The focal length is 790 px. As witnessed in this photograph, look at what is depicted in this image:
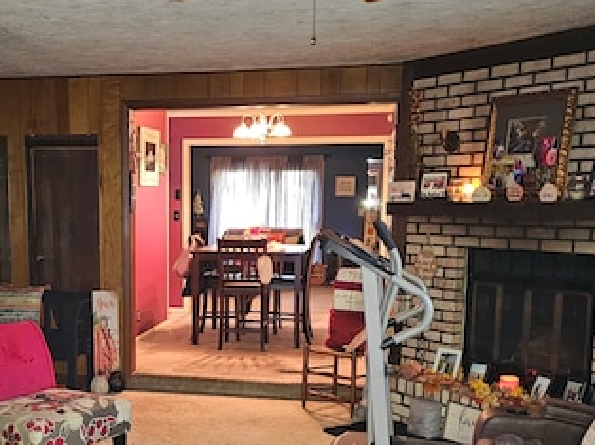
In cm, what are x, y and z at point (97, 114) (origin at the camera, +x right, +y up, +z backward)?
(-146, 79, -574)

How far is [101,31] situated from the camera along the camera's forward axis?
4.23 metres

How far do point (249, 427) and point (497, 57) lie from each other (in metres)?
2.62

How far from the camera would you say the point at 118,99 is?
225 inches

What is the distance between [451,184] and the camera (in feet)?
16.8

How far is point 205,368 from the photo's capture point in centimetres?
628

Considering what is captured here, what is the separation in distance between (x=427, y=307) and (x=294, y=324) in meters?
4.61

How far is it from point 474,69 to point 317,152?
7.27 m

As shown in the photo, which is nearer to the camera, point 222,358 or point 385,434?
point 385,434

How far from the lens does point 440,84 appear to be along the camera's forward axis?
5.22 metres

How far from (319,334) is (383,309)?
4.67m

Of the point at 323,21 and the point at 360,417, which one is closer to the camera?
the point at 323,21

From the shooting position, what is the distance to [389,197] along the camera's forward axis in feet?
17.8

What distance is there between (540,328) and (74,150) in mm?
3435

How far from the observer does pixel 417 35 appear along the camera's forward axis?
4529 mm

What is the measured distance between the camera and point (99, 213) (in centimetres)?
576

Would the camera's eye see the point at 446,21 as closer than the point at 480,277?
Yes

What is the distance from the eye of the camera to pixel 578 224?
14.8 ft

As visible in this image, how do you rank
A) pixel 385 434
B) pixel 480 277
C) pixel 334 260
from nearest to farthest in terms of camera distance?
pixel 385 434
pixel 480 277
pixel 334 260

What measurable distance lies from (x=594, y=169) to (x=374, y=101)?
65.4 inches

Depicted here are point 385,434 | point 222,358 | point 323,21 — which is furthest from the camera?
point 222,358

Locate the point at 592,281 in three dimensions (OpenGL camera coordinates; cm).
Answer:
(158, -33, -455)

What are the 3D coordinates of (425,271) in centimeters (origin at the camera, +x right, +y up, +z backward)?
(82, -33, -533)
